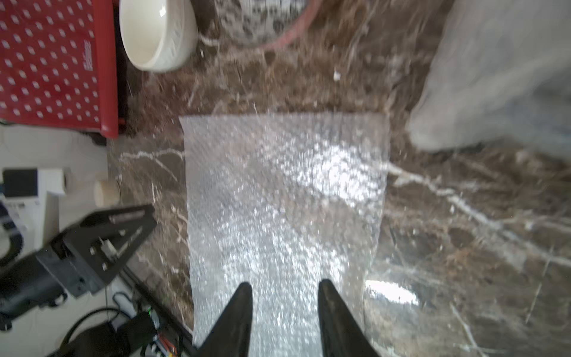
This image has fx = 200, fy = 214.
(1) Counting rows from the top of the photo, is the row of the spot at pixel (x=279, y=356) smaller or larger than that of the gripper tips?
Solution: larger
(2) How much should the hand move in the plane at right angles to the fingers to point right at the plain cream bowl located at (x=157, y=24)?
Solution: 0.182 m left and 0.143 m up
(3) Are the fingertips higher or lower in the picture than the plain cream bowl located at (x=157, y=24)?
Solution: lower
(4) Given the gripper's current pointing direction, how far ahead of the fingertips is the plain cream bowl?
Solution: 0.278 m
